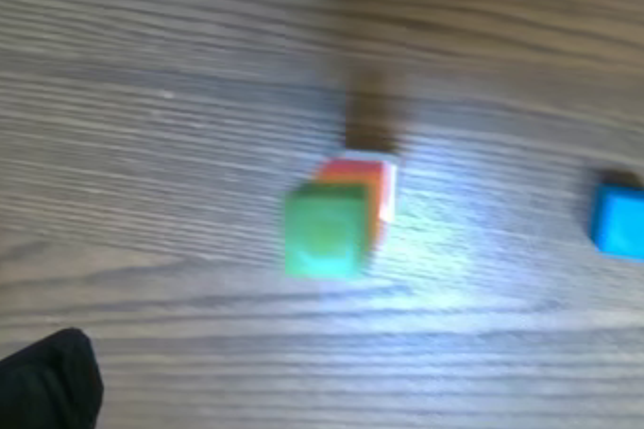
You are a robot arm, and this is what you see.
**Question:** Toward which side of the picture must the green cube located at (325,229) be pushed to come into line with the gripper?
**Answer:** Right

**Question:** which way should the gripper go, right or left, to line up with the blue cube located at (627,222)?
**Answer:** Right

